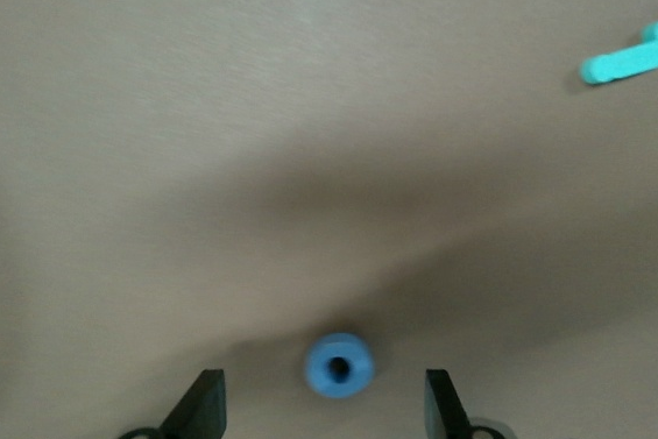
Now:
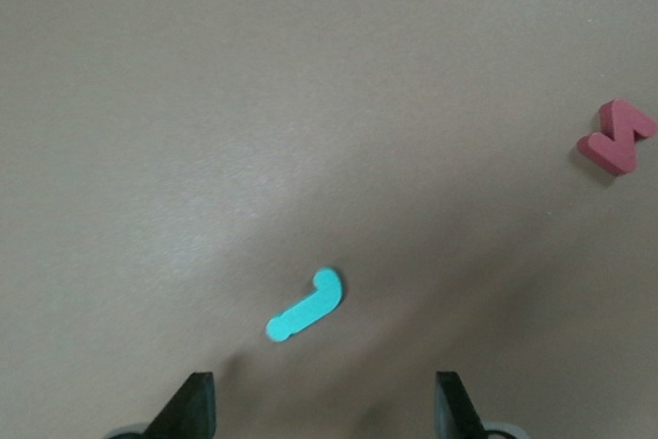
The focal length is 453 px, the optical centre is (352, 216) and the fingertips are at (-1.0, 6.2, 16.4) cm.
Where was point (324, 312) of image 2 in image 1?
[655, 65]
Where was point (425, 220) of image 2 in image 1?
out of view
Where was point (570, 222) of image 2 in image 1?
out of view
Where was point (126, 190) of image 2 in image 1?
out of view
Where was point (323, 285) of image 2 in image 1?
out of view
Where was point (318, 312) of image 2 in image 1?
[649, 63]
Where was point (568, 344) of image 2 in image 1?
out of view
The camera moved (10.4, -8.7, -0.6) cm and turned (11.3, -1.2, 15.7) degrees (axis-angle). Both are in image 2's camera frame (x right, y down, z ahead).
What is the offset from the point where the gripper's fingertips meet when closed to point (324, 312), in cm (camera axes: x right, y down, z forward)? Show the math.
Same point in image 1: (655, 65)
Lens distortion: small
With the camera's turn undone = (655, 65) rotated by (-11.3, 1.2, -15.7) degrees = (612, 84)
Parallax in x = 612 - 324 = 288 px
Pixels from centre = 612 - 352 = 260 px
Depth = (focal length * move right - pixels from centre * move ahead) / parallax = (453 * 10.4 - 260 * (-0.6)) / 288 = (4711.2 - (-156)) / 288 = 4867.2 / 288 = 16.9 cm
Right of the camera = (x - centre x) * depth / focal length = (324 - 352) * 16.9 / 453 = -1.0 cm
Down from the camera = (y - centre y) * depth / focal length = (312 - 216) * 16.9 / 453 = 3.6 cm
Offset = (right, down, depth) - fingertips = (-1.0, 3.6, 16.9) - (-1.0, 6.2, 16.4) = (0.0, -2.6, 0.5) cm
If I closed now, would that point be between the fingertips? no
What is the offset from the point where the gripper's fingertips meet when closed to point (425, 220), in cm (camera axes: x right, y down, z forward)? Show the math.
Same point in image 1: out of view, so can't triangulate
Estimated depth: about 18.2 cm
Right of the camera = (x - centre x) * depth / focal length = (425 - 352) * 18.2 / 453 = 2.9 cm
Down from the camera = (y - centre y) * depth / focal length = (220 - 216) * 18.2 / 453 = 0.2 cm
Offset = (right, down, depth) - fingertips = (2.9, 0.2, 18.2) - (-1.0, 6.2, 16.4) = (3.9, -6.0, 1.8) cm
If I closed now, would that point be between the fingertips? no
